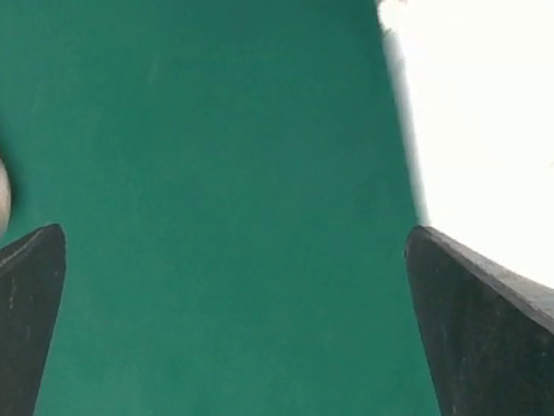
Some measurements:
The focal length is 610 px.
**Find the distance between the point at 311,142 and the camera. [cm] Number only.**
25.6

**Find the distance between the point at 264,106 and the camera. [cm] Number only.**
24.8

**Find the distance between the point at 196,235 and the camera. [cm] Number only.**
29.6

